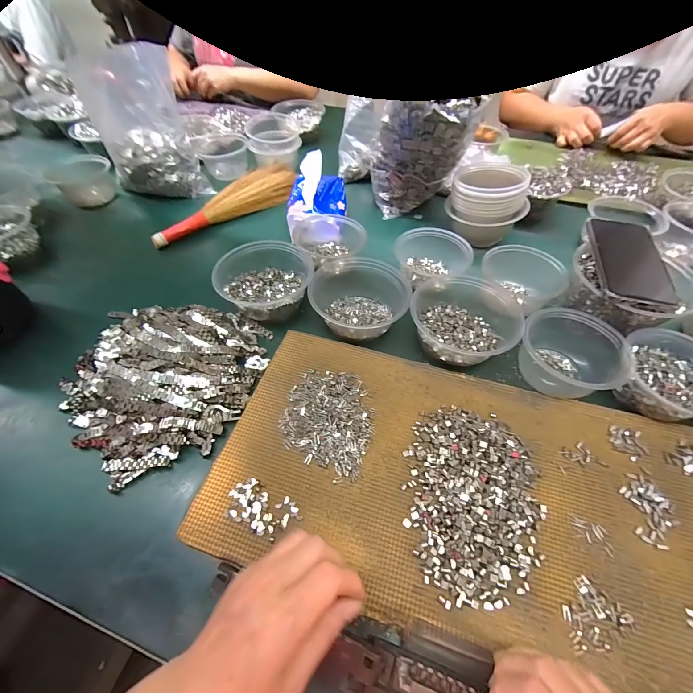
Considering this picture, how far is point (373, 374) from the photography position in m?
0.39

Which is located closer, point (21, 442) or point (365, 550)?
point (365, 550)

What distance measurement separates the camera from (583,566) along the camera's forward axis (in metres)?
0.27

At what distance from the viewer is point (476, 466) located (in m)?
0.31

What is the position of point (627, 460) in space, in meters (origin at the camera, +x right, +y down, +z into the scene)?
(0.298, 0.122, 0.328)

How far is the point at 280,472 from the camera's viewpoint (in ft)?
1.04

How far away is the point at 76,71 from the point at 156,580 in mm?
745

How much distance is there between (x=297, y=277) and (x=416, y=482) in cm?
33.5

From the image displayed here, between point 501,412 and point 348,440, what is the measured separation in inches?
7.33

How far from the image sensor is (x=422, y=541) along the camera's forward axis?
0.28 metres

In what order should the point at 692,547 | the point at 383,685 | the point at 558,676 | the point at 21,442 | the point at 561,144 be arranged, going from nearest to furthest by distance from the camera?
the point at 558,676
the point at 383,685
the point at 692,547
the point at 21,442
the point at 561,144

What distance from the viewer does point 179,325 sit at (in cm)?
37.7

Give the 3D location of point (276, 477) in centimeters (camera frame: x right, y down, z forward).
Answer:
(-7.2, 13.5, 31.3)

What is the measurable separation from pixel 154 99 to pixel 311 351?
1.803 feet

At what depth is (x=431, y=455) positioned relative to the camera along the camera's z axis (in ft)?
1.06

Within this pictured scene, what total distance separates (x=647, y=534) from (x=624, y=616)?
3.12 inches

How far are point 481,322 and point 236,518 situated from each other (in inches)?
14.97

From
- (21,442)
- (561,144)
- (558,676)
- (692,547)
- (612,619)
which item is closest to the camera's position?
(558,676)

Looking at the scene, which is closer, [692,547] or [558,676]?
[558,676]

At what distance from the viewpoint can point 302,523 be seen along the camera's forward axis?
0.944 feet

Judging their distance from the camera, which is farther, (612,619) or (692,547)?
(692,547)

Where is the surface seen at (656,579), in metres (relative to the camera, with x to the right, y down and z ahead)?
(0.269, 0.203, 0.265)

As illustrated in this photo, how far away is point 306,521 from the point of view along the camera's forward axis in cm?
28.9
